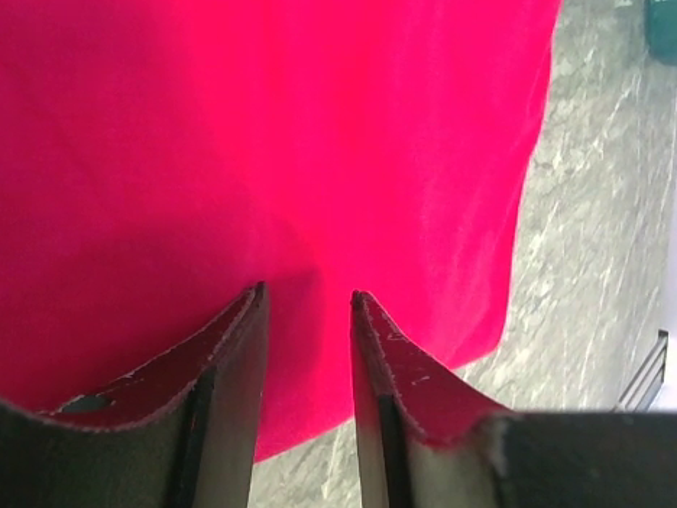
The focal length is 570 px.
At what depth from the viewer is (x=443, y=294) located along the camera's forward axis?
23.0 cm

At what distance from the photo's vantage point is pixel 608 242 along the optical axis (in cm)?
47.4

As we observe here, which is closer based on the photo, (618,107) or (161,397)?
(161,397)

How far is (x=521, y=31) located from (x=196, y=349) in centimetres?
20.9

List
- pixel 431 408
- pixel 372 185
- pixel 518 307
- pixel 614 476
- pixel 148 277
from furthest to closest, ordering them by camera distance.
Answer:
pixel 518 307 → pixel 372 185 → pixel 148 277 → pixel 431 408 → pixel 614 476

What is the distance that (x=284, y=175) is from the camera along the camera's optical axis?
155 millimetres

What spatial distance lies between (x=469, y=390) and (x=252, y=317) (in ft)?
0.173

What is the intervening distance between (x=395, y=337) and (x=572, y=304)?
36.3cm

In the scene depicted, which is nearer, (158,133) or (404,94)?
(158,133)

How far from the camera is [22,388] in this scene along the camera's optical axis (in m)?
0.112

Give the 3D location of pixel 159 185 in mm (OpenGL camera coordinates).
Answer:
(-41, 15, -128)

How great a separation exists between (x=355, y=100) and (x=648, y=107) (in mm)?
432

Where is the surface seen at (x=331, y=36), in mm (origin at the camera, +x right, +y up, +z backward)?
(-2, 63, -161)

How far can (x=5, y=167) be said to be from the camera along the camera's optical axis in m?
0.103

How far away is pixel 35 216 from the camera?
10.8 cm

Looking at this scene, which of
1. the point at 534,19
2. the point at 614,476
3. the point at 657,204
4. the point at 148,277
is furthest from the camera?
the point at 657,204

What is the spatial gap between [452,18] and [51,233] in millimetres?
159

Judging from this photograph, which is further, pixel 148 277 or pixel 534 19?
pixel 534 19

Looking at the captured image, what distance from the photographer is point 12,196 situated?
10.5 cm

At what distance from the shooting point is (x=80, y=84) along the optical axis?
110mm

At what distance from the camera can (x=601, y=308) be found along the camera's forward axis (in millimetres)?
490

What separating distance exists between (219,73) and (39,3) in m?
0.042

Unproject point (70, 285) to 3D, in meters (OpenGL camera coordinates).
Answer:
(-0.056, -0.007, -0.116)
